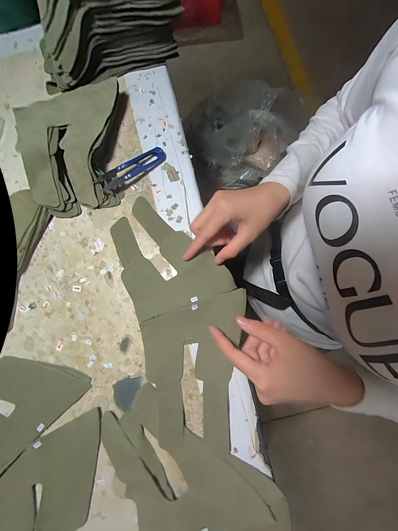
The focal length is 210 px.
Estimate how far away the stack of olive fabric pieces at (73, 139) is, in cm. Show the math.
Edges: (72, 90), (72, 218)
True span ~ 17.6 cm
Apparent span = 218 - 90 = 128 px
Depth = focal length * true span / apparent span = 210 * 17.6 / 128 = 28.9 cm
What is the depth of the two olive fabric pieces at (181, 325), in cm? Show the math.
Edges: (147, 201), (204, 439)
True span ~ 31.2 cm
Apparent span = sqrt((204 - 147)**2 + (439 - 201)**2) = 245 px
Depth = focal length * true span / apparent span = 210 * 31.2 / 245 = 26.7 cm
